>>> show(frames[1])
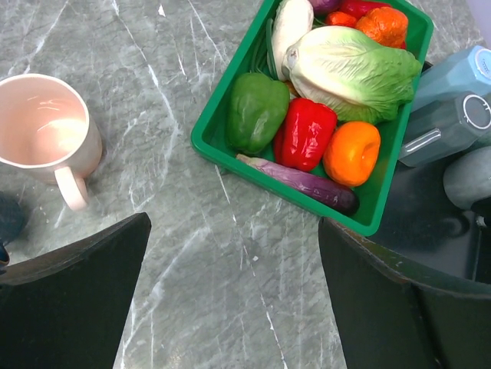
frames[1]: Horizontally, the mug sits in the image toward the left.
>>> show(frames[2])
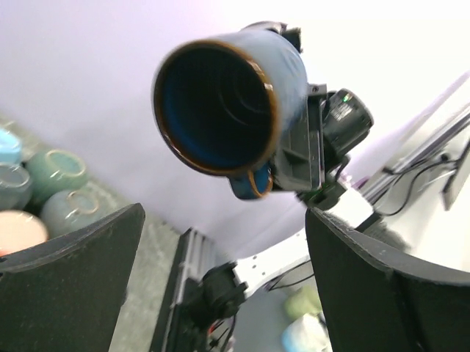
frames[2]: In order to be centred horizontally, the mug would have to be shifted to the right.
